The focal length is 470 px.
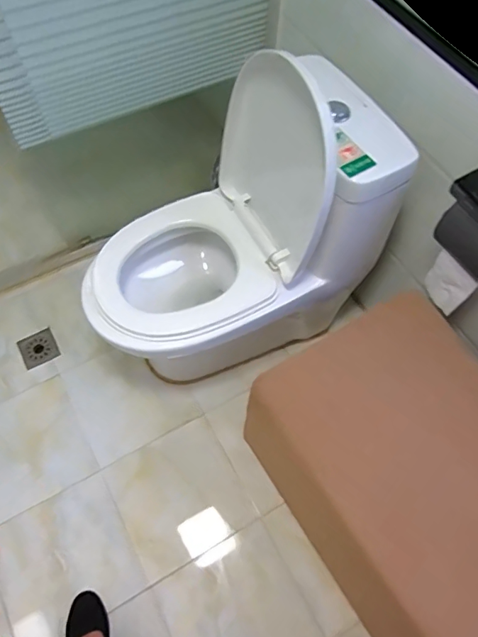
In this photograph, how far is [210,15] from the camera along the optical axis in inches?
42.71

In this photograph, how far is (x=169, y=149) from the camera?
1.703m

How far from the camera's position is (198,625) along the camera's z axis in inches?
42.11

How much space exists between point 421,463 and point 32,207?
147.9cm

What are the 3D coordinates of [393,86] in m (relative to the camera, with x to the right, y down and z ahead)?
(0.355, -0.532, 1.088)

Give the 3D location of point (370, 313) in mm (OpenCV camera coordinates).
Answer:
(324, -11, 1168)

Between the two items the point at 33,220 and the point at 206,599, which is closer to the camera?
the point at 206,599

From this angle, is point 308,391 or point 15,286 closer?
point 308,391

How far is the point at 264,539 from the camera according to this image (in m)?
1.188

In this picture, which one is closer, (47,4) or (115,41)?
(47,4)

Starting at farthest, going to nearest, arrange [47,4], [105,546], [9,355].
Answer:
[9,355]
[105,546]
[47,4]

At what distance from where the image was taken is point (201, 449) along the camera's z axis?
1246 millimetres

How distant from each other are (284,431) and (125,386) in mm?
456

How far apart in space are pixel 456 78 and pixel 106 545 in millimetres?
1321

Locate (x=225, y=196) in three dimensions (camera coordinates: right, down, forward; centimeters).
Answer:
(-3.4, -29.6, 115.4)

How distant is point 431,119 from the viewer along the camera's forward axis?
1071 mm

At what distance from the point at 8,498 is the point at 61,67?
101.8cm

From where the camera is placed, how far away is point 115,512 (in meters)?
1.173

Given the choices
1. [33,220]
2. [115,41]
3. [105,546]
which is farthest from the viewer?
[33,220]

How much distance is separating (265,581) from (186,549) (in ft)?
0.699

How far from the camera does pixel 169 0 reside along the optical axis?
100.9 centimetres

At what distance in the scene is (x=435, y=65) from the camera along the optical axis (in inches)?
40.51

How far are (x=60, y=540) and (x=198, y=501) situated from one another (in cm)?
33.9
